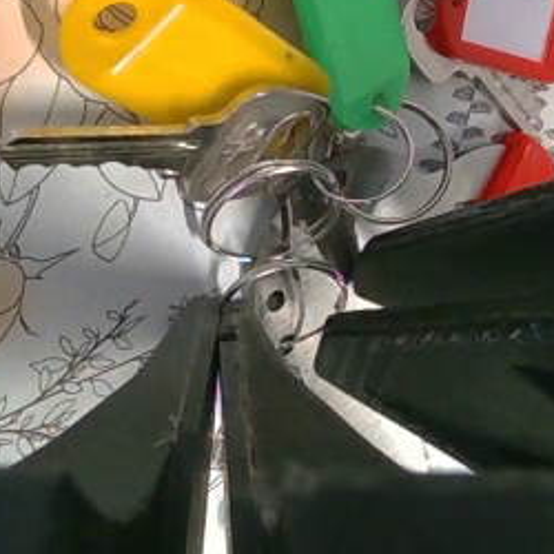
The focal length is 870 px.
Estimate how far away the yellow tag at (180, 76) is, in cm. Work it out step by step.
Real span ~ 2.1 cm
Edges: (151, 120), (229, 2)
Span in the image = sqrt((229 - 151)**2 + (120 - 2)**2) = 141 px
Depth = focal length * real span / span in the image = 870 * 2.1 / 141 = 13.0 cm
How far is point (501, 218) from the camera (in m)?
0.141
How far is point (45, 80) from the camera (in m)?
0.122
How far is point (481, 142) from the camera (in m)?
0.179
